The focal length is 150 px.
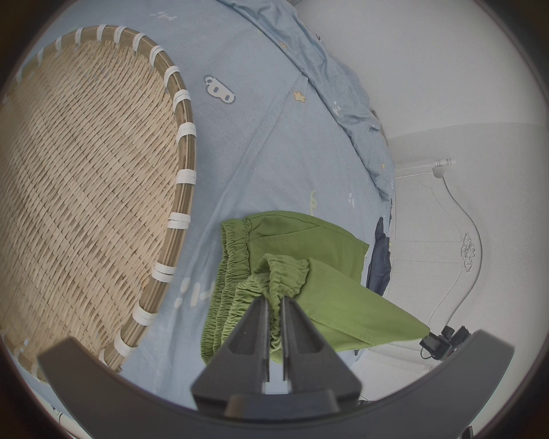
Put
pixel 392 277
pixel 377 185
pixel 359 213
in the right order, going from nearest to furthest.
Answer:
pixel 359 213, pixel 377 185, pixel 392 277

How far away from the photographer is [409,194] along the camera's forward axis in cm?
86.8

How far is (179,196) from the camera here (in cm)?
7.3

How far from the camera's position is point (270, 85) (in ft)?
0.707

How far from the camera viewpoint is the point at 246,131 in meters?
0.184

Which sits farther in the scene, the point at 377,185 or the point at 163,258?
the point at 377,185

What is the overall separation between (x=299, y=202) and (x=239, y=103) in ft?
0.591

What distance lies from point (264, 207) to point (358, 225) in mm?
375

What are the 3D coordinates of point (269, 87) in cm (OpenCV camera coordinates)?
(-0.8, -24.0, 21.3)

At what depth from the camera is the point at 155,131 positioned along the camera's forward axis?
0.093 metres

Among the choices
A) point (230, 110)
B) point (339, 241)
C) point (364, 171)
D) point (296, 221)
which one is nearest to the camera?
point (230, 110)

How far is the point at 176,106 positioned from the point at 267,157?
14.5cm

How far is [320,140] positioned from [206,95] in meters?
0.258

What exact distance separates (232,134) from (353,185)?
1.312 ft

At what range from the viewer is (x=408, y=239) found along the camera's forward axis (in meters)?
0.780

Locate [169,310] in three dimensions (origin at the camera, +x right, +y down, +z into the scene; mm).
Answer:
(-105, 91, 114)

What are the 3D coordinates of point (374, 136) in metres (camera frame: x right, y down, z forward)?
(0.424, -0.351, 0.502)

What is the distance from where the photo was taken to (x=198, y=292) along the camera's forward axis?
0.136 metres

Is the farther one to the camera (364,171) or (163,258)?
(364,171)

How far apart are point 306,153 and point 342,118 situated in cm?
26.7

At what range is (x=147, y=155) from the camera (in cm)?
9.6

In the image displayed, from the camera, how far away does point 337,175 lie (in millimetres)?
354
